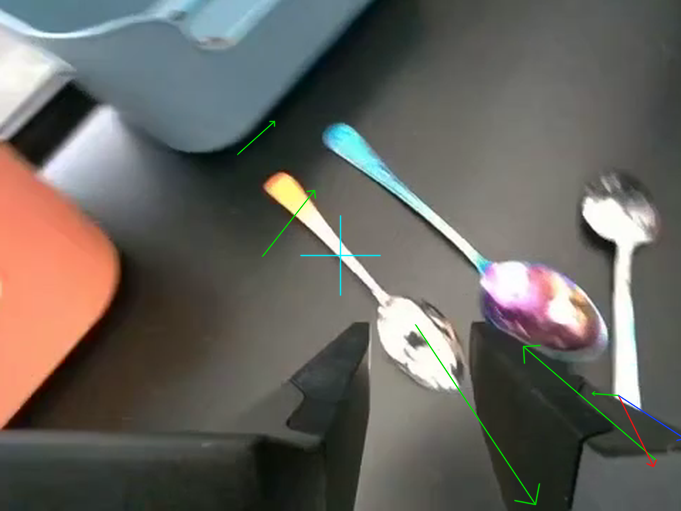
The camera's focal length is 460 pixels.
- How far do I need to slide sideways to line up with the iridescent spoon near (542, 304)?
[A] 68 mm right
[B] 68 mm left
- [A]
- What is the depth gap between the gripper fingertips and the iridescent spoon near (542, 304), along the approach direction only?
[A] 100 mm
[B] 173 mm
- [A]
